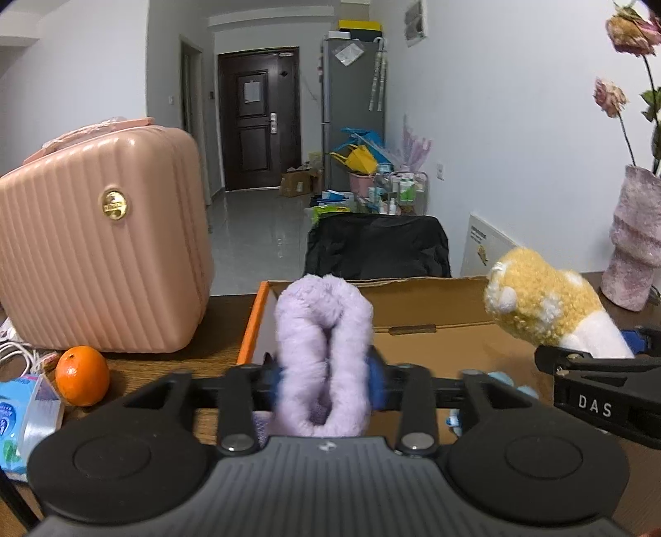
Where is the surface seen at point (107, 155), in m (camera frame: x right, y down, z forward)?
(-0.182, -0.100, 0.191)

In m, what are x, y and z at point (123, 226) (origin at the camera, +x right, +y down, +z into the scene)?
(-0.177, -0.043, 0.222)

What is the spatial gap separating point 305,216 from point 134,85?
2.195 metres

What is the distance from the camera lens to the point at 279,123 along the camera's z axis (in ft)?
13.344

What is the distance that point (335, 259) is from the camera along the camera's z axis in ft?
3.623

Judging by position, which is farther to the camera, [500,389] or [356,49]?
[356,49]

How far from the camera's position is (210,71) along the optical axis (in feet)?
11.017

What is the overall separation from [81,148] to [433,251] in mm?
1056

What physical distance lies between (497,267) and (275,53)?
4706 mm

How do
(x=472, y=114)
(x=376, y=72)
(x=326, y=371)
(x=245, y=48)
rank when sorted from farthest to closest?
(x=245, y=48)
(x=376, y=72)
(x=472, y=114)
(x=326, y=371)

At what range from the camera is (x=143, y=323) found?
270 millimetres

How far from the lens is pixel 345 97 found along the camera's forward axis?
7.976 ft

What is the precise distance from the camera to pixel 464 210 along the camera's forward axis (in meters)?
1.396

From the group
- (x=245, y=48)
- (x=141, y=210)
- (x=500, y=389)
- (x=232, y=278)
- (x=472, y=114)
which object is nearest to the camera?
(x=500, y=389)

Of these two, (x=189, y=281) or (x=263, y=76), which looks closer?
(x=189, y=281)

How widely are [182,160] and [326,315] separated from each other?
0.765ft

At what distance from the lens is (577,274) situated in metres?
0.163

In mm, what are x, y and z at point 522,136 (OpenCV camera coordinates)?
(707, -511, 879)

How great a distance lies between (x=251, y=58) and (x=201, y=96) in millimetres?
1094

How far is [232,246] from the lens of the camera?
2631mm

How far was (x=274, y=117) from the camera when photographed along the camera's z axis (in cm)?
400.9

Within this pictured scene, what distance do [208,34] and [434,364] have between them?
4647mm

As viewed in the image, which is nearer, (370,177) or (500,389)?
(500,389)
